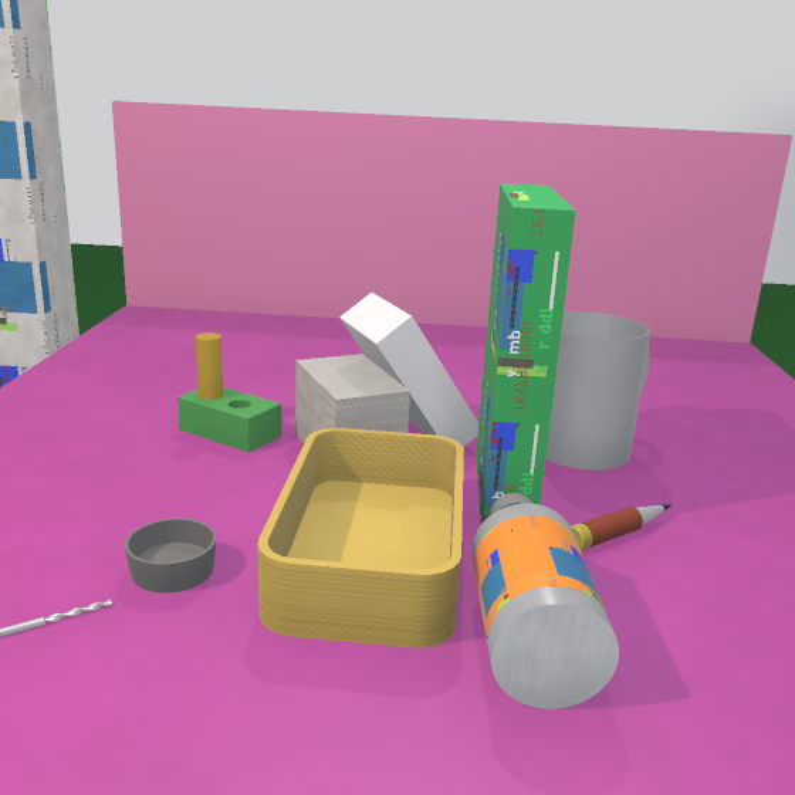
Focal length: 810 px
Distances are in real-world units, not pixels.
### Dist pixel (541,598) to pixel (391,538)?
0.170 m

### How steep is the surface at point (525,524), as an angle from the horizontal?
10°

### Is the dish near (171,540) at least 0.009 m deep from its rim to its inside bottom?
yes

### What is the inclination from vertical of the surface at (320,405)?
0°

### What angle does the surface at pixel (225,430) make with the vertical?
0°

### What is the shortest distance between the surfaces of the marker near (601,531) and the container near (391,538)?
0.073 m

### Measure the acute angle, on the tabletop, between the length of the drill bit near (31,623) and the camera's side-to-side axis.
32°

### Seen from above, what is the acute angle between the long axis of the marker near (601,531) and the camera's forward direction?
56°

